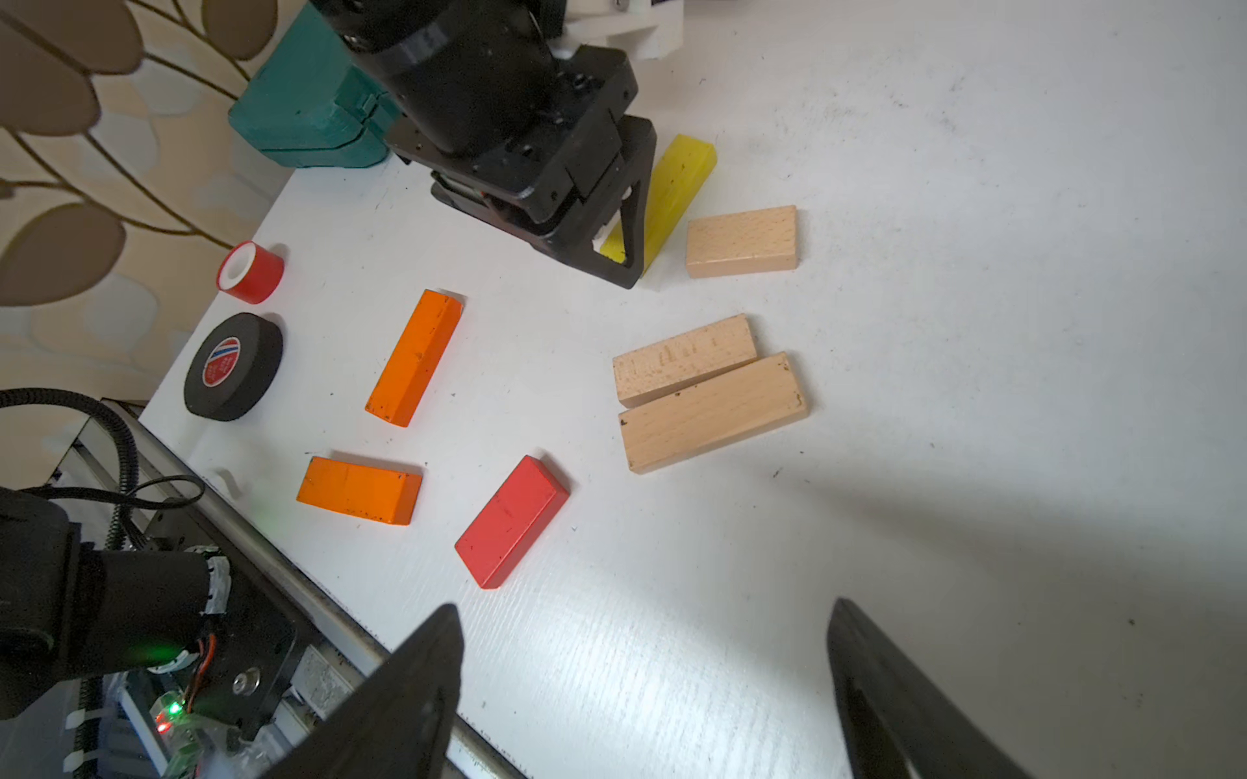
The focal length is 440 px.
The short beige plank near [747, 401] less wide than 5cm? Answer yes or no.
yes
